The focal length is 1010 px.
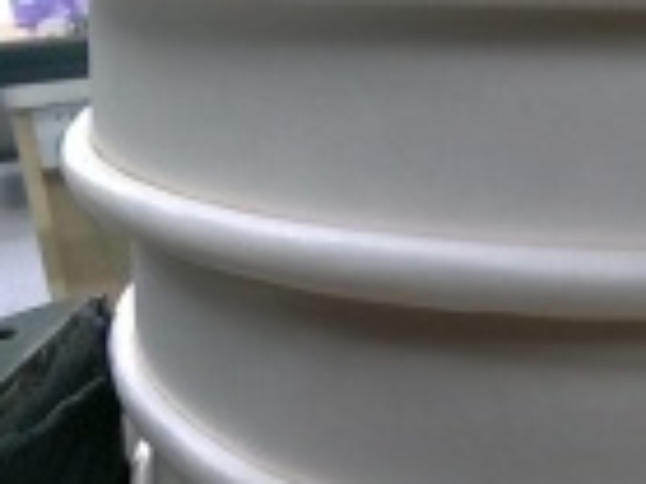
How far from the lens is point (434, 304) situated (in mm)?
47

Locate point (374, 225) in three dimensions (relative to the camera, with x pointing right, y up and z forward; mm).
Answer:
(3, 1, 49)

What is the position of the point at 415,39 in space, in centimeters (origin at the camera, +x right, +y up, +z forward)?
(0.4, 0.9, 4.6)

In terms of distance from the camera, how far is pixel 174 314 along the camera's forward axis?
0.063 m

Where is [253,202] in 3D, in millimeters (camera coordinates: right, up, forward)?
(-3, 2, 53)

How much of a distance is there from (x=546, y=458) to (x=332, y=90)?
0.021m

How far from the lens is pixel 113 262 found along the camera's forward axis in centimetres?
153.0

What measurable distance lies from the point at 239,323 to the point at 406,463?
12 mm

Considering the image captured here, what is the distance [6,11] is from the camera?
4.067 metres

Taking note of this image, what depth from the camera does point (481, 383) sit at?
0.162 ft

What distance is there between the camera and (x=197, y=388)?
0.203 ft

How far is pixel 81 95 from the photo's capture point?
4.763ft

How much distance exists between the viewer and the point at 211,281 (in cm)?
5.8

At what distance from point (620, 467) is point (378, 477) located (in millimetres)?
13

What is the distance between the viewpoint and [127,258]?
1530 mm

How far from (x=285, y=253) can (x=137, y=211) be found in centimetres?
1.2
